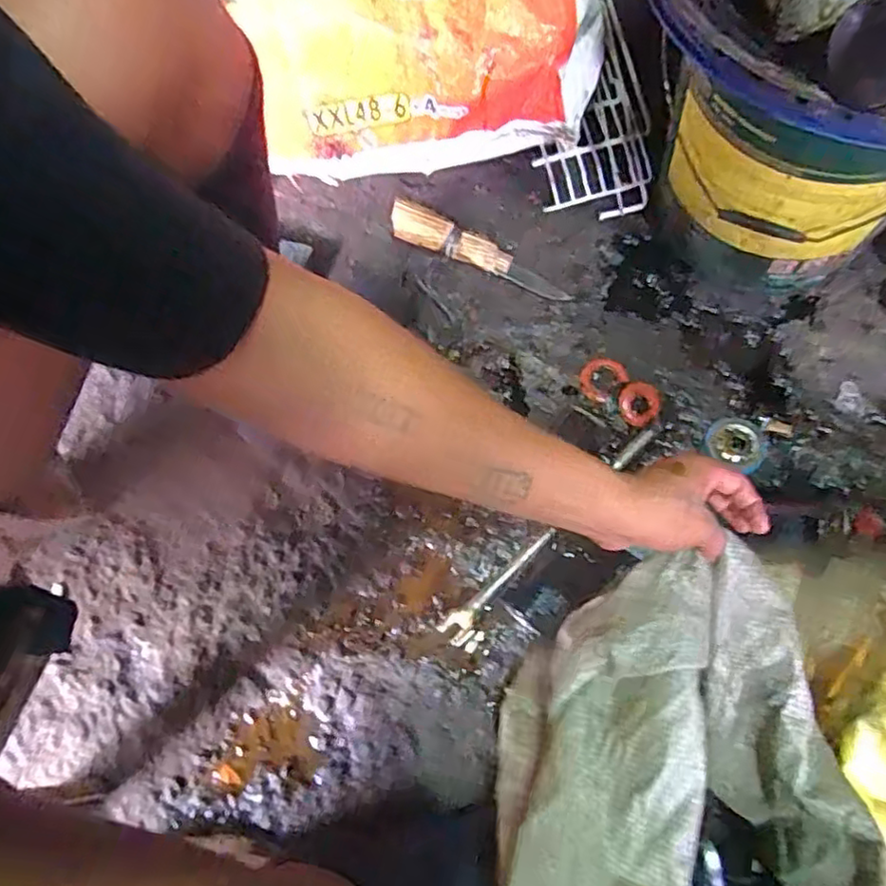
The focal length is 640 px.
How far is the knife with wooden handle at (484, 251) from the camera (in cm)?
77.6
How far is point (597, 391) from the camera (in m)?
0.756
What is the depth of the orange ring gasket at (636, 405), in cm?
74.7
